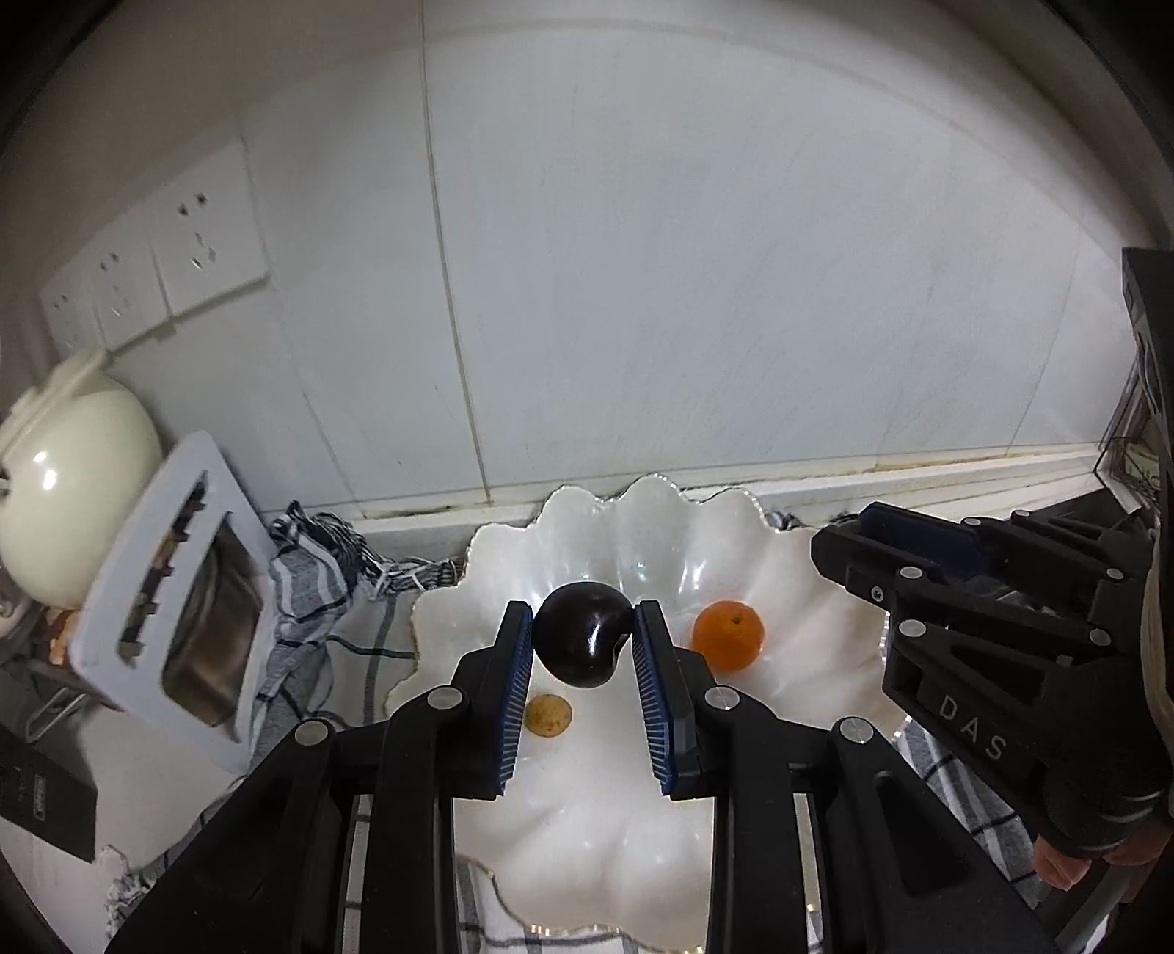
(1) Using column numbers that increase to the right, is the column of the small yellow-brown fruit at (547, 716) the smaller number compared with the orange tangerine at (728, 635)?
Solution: yes
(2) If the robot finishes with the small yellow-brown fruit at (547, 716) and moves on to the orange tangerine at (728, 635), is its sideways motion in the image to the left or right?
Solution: right
